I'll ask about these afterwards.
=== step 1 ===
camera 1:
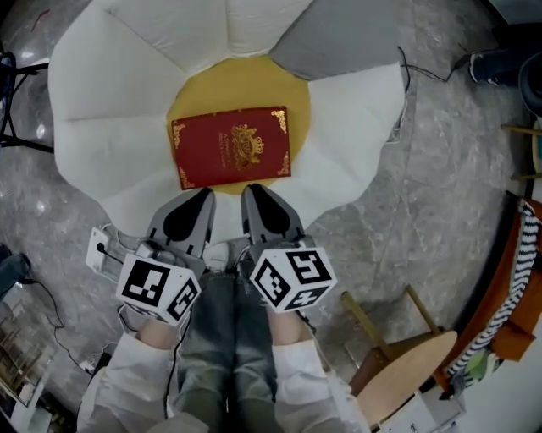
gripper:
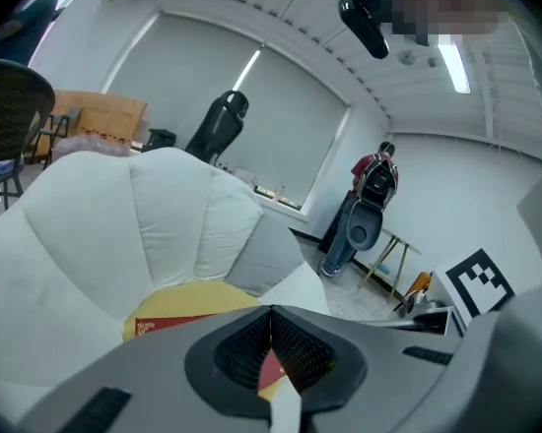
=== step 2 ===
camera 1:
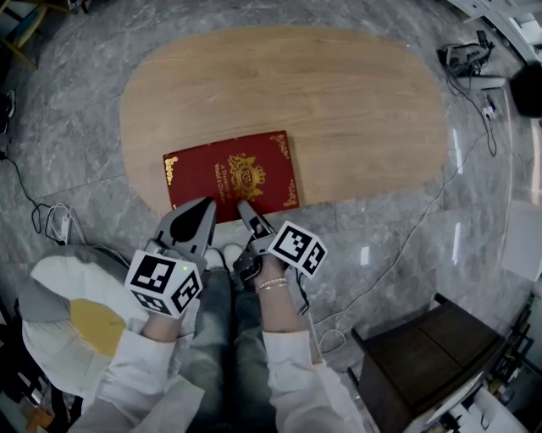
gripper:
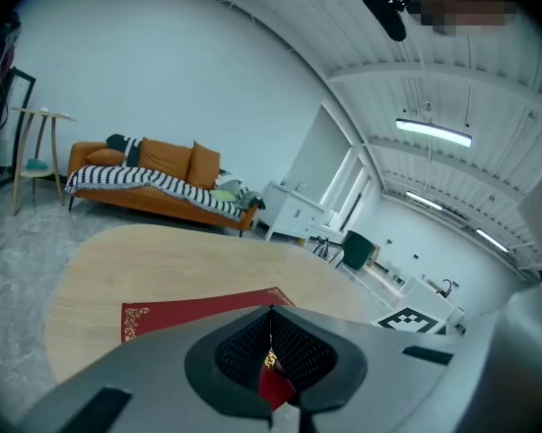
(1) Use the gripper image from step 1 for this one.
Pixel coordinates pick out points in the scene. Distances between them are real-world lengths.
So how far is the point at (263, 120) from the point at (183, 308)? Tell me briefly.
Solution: Close to 2.365 m.
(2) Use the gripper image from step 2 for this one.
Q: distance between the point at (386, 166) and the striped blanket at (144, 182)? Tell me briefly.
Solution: Around 5.052 m.
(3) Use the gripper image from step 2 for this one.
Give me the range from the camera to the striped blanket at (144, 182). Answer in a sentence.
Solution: That's 0.921 m.
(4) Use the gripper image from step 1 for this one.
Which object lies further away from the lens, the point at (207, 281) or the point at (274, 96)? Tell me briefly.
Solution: The point at (274, 96), by depth.
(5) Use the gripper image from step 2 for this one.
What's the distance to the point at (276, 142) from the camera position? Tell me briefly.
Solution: 2.077 m, roughly.
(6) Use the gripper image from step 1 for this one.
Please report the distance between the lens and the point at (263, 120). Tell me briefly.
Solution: Roughly 1.997 m from the viewpoint.
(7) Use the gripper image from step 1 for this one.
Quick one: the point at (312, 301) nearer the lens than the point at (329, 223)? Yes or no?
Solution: Yes
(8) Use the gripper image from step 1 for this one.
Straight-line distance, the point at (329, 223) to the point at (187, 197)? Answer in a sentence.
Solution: It's about 2.714 m.
